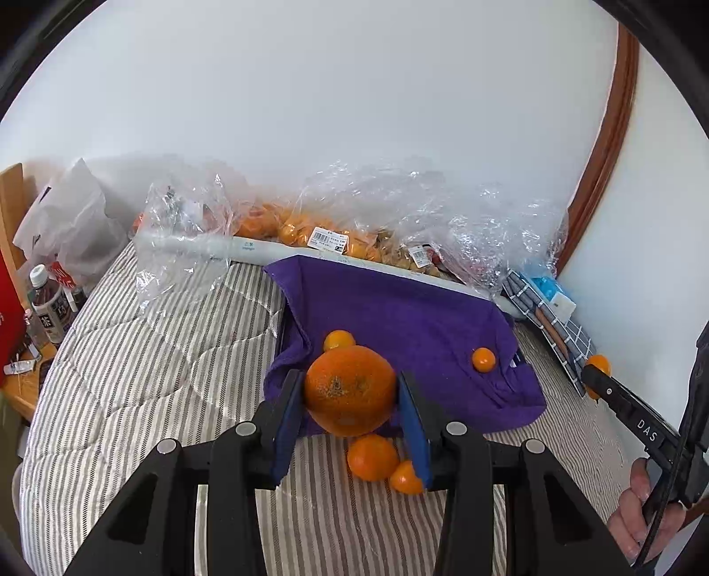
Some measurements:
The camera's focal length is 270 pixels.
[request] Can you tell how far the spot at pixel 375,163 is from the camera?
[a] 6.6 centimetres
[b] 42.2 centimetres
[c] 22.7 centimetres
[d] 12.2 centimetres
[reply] b
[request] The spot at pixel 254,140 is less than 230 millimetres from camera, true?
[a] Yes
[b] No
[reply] b
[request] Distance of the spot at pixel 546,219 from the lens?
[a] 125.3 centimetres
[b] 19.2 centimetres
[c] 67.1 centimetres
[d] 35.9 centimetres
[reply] d
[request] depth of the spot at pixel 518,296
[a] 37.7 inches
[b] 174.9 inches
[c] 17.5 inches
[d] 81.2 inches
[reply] c
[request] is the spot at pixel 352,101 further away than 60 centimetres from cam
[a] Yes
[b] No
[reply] b
